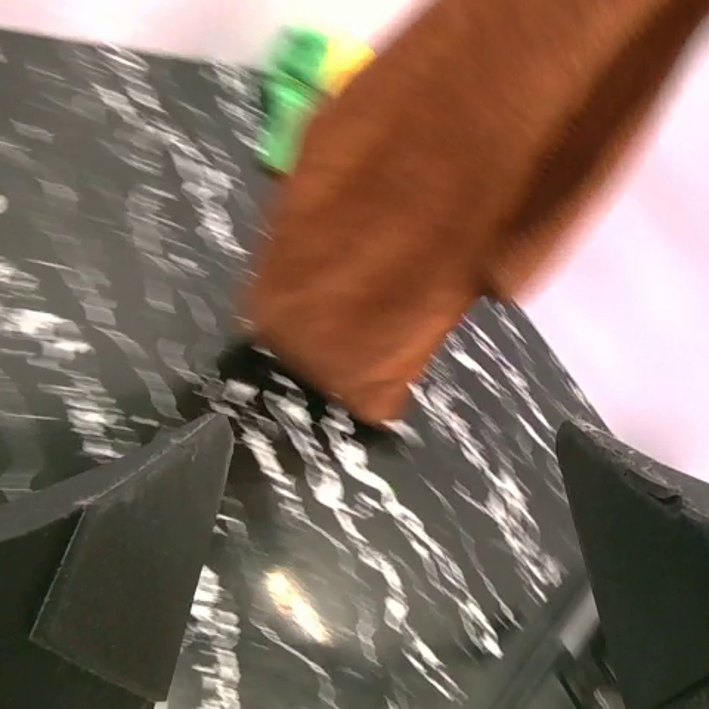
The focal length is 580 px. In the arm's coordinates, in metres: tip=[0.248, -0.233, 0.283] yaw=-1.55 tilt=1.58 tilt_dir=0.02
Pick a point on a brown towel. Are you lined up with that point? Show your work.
Brown towel: at (443, 177)
Going straight down, the gripper lands at: (126, 656)
Gap right in the image: about 0.051 m
Gap up in the image: about 0.209 m
Image right, in the arm's axes = (cos(yaw), sin(yaw)) = (cos(-1.55), sin(-1.55)) = (0.021, -1.000)
Image up, in the arm's axes = (-sin(yaw), cos(yaw)) = (1.000, 0.021)
Move = gap right * image right + gap up * image up = 0.051 * (0.021, -1.000) + 0.209 * (1.000, 0.021) = (0.210, -0.047) m
Target = tip + move = (0.248, -0.233) + (0.210, -0.047) = (0.458, -0.280) m
Distance to move = sqrt(0.210^2 + (-0.047)^2) = 0.215 m
Lined up (within 0.02 m)? 0.215 >= 0.02, so no
